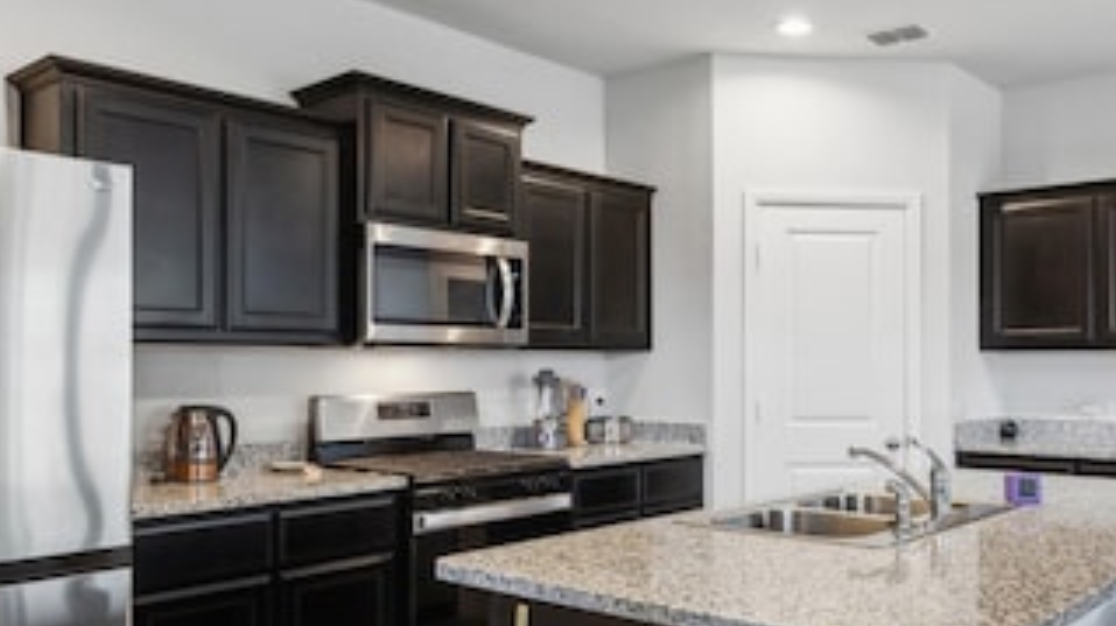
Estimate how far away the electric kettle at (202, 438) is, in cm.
350.2
